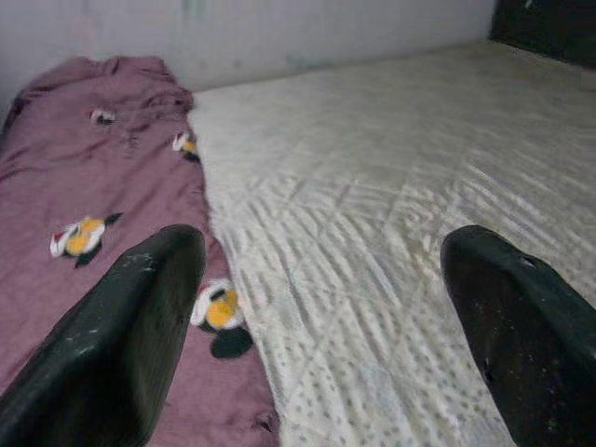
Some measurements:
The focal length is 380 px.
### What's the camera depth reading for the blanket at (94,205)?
73.0 cm

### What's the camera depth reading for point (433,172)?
78.7 cm

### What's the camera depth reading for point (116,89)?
103.7 cm

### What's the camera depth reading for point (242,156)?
89.1 cm

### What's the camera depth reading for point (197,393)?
43.0 cm

